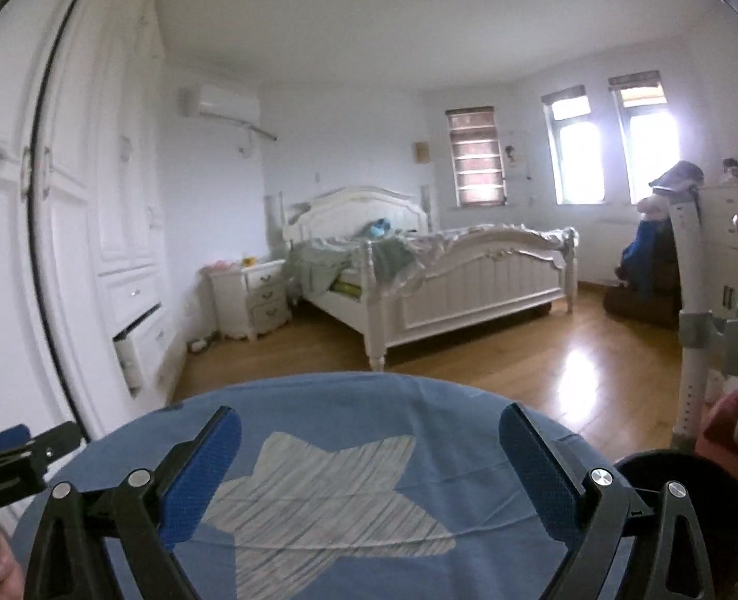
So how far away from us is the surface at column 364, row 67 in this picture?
301.0 cm.
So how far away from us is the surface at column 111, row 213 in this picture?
97.1 cm.
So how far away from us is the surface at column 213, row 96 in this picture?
227.7 cm.
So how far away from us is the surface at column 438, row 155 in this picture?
391.7 cm.
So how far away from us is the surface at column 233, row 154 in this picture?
277.1 cm.
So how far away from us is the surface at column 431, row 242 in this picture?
162.3 cm.
